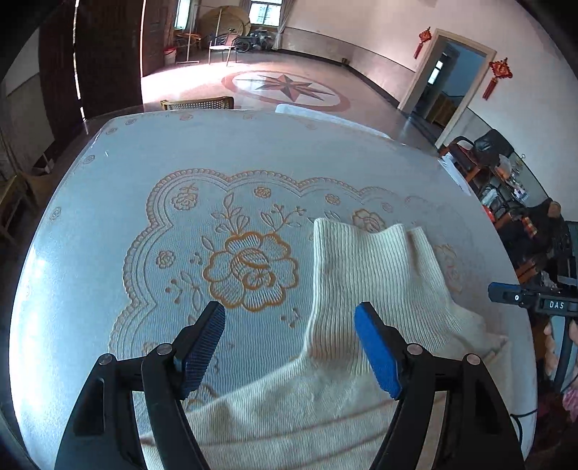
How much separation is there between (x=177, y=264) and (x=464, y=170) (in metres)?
3.484

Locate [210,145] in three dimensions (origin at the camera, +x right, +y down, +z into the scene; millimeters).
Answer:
(-134, -172, 346)

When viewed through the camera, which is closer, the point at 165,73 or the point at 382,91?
the point at 165,73

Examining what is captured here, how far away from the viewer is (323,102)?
2742mm

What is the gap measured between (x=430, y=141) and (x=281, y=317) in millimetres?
4419

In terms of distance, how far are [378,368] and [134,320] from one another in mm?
221

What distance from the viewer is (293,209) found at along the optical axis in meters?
0.302

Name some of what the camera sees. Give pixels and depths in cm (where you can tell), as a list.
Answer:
- cream ribbed-knit sweater (361, 289): 25.6 cm
- lace-patterned cloth (145, 174)

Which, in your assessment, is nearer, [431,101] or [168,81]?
[168,81]

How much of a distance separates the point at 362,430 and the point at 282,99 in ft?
10.343

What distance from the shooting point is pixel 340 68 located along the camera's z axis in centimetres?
459.1

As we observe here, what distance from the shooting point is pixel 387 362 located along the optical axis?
0.241 ft

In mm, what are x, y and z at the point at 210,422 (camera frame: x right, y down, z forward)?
(-69, 157, 146)

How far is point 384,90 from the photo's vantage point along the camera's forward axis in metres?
3.895

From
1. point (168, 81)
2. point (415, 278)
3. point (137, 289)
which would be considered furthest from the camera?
point (168, 81)

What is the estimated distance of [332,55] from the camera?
4.407m

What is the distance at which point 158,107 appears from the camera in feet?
6.560

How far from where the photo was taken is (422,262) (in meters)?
0.303
